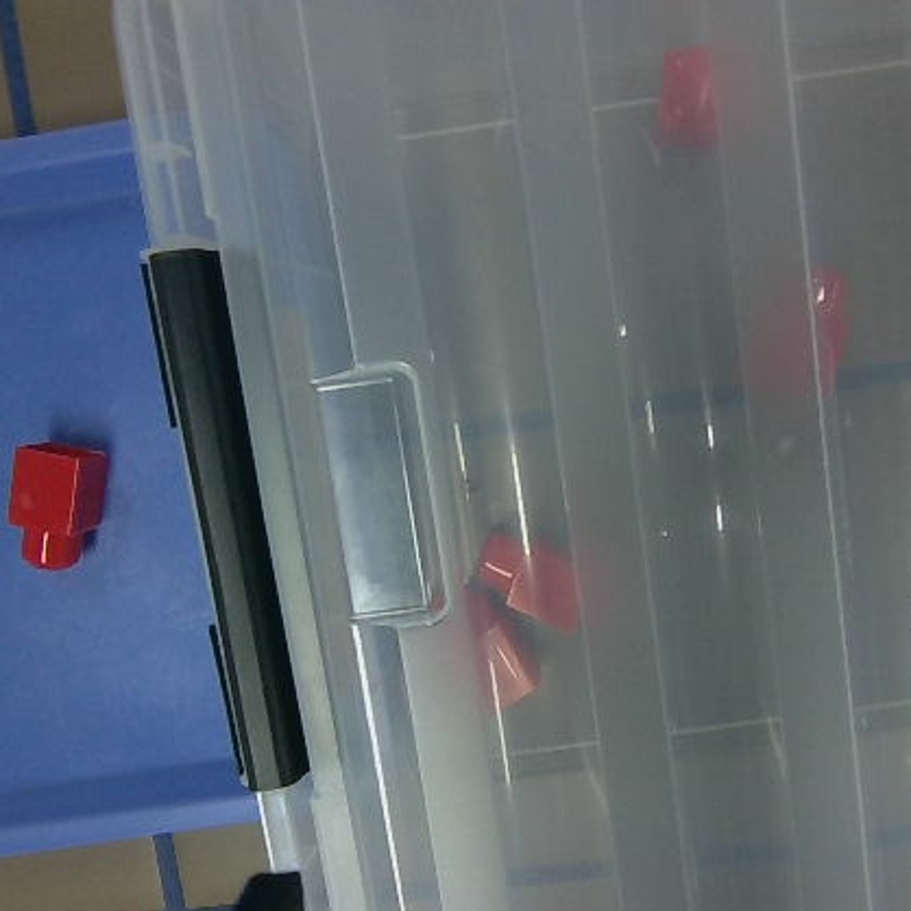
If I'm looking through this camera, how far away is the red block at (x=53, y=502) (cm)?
It's about 46.7 centimetres away.
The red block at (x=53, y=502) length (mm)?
About 60 millimetres.
